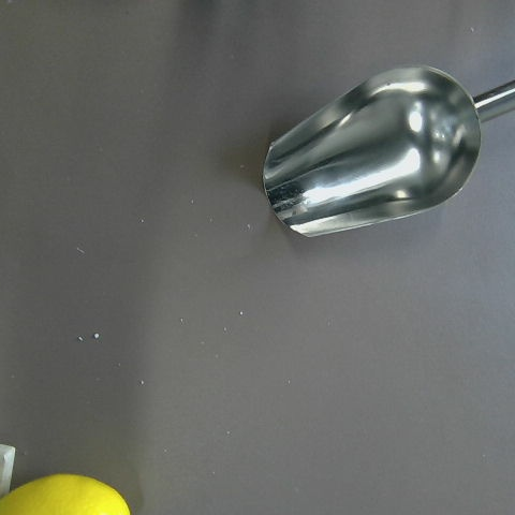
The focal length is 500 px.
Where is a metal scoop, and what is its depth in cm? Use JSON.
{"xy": [387, 150], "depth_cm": 34.8}
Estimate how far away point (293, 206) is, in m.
0.354
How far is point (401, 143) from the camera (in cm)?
34.8
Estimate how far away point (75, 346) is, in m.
0.348
